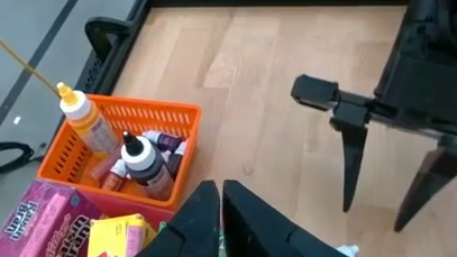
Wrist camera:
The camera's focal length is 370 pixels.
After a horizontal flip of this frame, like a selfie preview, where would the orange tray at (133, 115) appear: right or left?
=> Right
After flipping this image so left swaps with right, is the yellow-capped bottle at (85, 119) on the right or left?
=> Right
